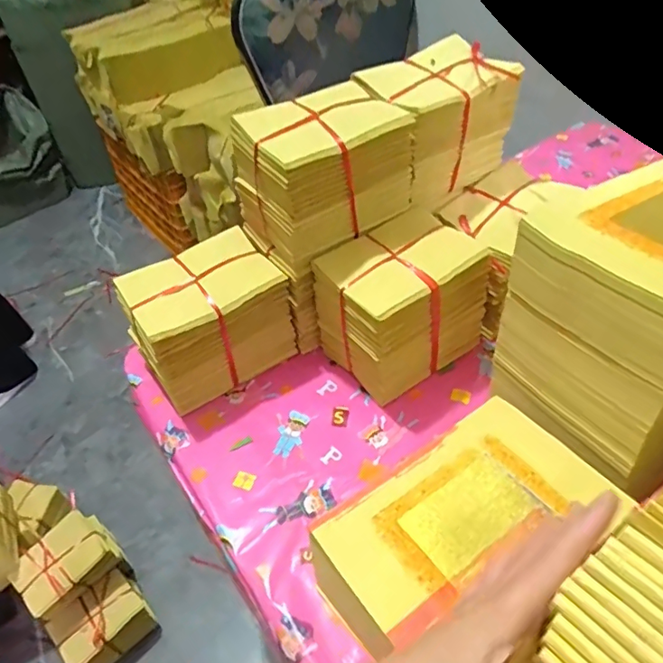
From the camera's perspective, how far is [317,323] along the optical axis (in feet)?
2.108

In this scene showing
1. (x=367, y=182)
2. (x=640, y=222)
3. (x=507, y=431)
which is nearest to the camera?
(x=640, y=222)

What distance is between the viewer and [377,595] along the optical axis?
1.329ft

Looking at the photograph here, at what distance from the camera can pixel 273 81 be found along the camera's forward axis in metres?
1.178

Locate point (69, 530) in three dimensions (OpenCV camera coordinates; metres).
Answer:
(-0.527, 0.400, 1.068)

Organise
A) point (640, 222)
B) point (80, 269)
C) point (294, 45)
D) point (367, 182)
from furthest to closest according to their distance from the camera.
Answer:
point (80, 269)
point (294, 45)
point (367, 182)
point (640, 222)

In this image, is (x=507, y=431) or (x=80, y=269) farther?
(x=80, y=269)

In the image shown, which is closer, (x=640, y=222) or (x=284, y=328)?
(x=640, y=222)

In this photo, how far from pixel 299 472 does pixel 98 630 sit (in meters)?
0.803

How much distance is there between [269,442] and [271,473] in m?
0.038

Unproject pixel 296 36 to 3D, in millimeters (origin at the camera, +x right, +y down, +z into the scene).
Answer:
(-75, -639, 1151)

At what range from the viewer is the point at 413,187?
23.97 inches

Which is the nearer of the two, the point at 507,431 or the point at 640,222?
the point at 640,222

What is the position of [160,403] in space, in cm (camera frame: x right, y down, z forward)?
(-20.4, 8.6, 63.4)

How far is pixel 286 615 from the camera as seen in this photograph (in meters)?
0.458

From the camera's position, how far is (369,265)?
556 mm

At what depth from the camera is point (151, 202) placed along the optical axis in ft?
6.345

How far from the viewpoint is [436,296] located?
54.6cm

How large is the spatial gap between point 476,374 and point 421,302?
15.6 centimetres

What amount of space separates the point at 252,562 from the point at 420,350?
276 mm

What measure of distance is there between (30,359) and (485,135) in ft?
5.493

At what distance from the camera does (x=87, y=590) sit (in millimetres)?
1111

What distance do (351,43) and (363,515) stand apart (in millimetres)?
1130
